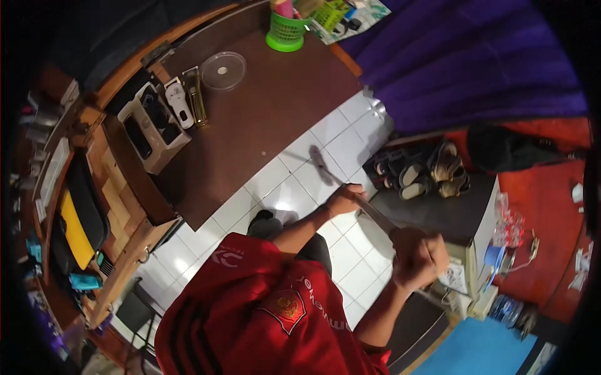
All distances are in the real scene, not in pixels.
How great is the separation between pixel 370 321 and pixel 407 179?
2.768 feet

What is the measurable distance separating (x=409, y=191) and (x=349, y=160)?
0.547 metres

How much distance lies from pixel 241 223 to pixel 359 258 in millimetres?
925

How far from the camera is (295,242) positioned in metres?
0.409

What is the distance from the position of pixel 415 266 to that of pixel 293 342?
15.9 cm

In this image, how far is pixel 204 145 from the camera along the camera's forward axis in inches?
16.95

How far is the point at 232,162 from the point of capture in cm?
44.9

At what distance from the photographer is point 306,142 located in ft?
4.304

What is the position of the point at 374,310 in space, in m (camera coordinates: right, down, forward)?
(0.123, 0.209, 0.279)

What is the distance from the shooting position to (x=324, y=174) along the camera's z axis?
4.239 feet

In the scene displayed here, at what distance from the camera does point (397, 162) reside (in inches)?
41.39

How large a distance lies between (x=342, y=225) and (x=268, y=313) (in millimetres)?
1249

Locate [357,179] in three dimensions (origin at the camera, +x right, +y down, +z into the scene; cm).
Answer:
(39.4, -9.9, 141.7)

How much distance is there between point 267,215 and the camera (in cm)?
123.4

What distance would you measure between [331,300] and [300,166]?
40.79 inches

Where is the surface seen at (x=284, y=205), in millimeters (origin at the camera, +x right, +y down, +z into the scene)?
(-133, 86, 1274)

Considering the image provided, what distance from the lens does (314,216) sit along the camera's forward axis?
0.462 metres

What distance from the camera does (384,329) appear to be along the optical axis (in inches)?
10.21
